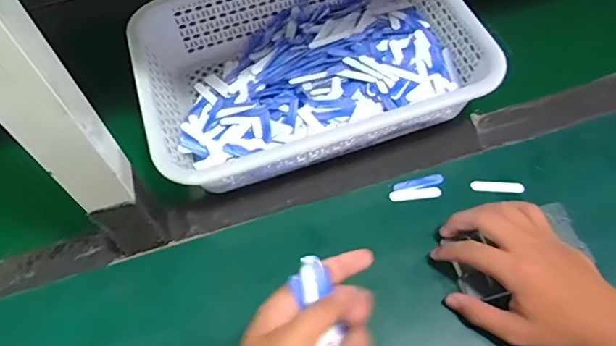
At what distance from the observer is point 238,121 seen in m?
0.550

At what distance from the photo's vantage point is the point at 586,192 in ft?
1.766

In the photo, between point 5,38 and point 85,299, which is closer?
point 5,38

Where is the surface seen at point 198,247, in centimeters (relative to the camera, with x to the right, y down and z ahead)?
(-11.0, 7.5, 48.0)

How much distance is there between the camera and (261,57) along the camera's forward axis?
592 millimetres

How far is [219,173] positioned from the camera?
45.0cm

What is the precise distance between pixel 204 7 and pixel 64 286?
351 mm

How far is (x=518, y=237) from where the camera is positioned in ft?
1.322

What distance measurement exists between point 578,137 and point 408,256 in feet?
0.813

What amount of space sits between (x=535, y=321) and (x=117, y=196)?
0.353 m

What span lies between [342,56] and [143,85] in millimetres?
222

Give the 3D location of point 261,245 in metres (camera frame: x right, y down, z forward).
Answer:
(-0.045, 0.071, 0.474)

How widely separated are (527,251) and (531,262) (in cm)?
1.1

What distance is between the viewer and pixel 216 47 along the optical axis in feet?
2.039

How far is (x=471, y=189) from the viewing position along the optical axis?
0.495 m

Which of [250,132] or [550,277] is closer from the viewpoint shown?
[550,277]

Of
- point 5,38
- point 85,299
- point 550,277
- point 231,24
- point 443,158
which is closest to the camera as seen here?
point 5,38

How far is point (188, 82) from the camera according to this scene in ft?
1.998

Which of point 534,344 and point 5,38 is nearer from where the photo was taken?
point 5,38

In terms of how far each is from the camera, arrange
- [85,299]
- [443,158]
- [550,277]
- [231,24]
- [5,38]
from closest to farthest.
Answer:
[5,38] → [550,277] → [85,299] → [443,158] → [231,24]

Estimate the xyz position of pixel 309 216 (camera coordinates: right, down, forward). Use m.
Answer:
(0.002, 0.043, 0.484)

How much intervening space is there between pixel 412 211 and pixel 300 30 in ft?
0.873

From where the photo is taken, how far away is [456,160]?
0.516m
